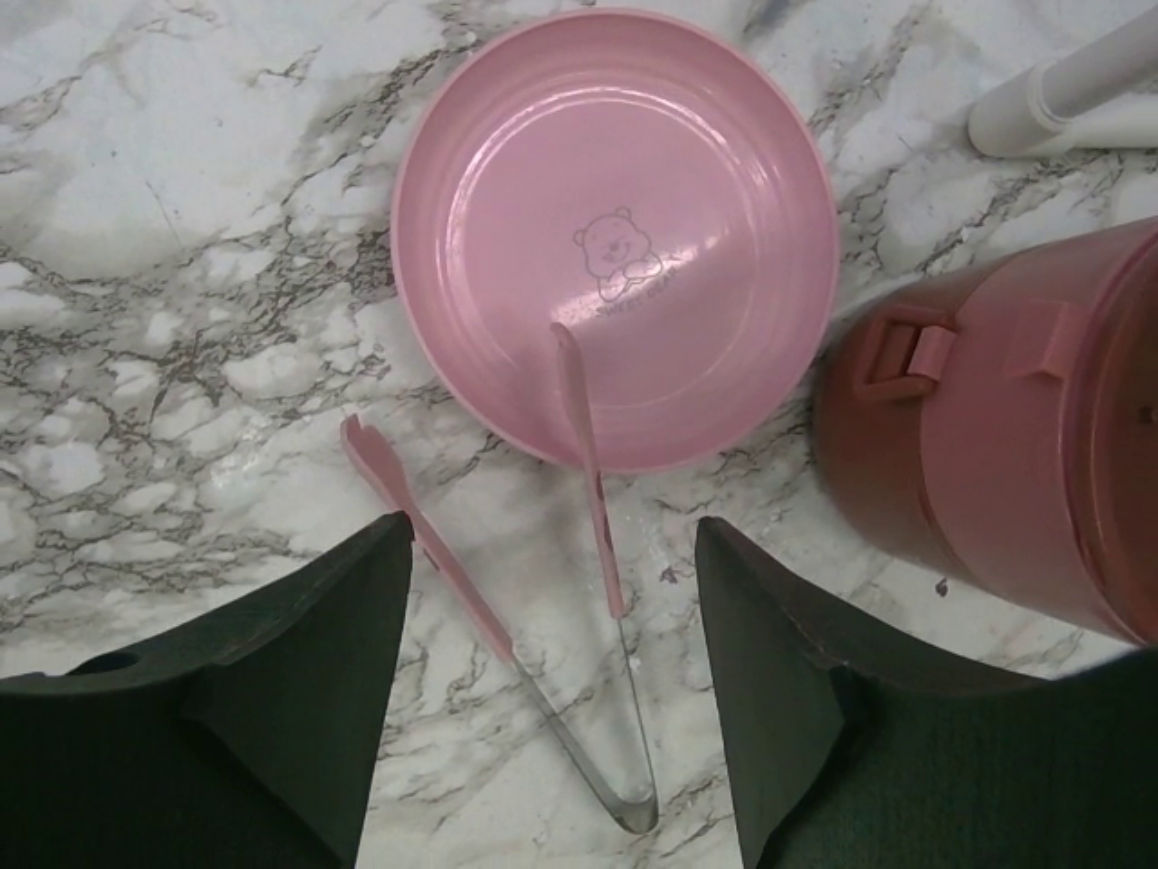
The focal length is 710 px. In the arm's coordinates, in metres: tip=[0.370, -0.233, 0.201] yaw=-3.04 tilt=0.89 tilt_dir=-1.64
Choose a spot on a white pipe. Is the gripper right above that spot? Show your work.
White pipe: pixel (1023, 118)
Going straight down, the gripper lands at: (489, 481)
Error right in the picture ≈ 0.241 m
Error up in the picture ≈ 0.167 m
Picture right, in the arm's axes = (cos(yaw), sin(yaw)) = (cos(-3.04), sin(-3.04)) = (-0.995, -0.101)
Picture up, in the arm's axes = (-sin(yaw), cos(yaw)) = (0.101, -0.995)
Move = error right * picture right + error up * picture up = 0.241 * (-0.995, -0.101) + 0.167 * (0.101, -0.995) = (-0.223, -0.191) m
Goal = tip + move = (0.370, -0.233) + (-0.223, -0.191) = (0.147, -0.424) m
Length of the move = sqrt((-0.223)^2 + (-0.191)^2) = 0.294 m
Lined up (within 0.02 m)? 0.294 >= 0.02, so no
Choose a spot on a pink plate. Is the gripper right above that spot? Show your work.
Pink plate: pixel (608, 180)
Going straight down, the gripper lands at: (489, 481)
Error right in the picture ≈ 0.053 m
Error up in the picture ≈ 0.139 m
Picture right, in the arm's axes = (cos(yaw), sin(yaw)) = (cos(-3.04), sin(-3.04)) = (-0.995, -0.101)
Picture up, in the arm's axes = (-sin(yaw), cos(yaw)) = (0.101, -0.995)
Move = error right * picture right + error up * picture up = 0.053 * (-0.995, -0.101) + 0.139 * (0.101, -0.995) = (-0.039, -0.144) m
Goal = tip + move = (0.370, -0.233) + (-0.039, -0.144) = (0.331, -0.377) m
Length of the move = sqrt((-0.039)^2 + (-0.144)^2) = 0.149 m
Lined up (within 0.02 m)? 0.149 >= 0.02, so no
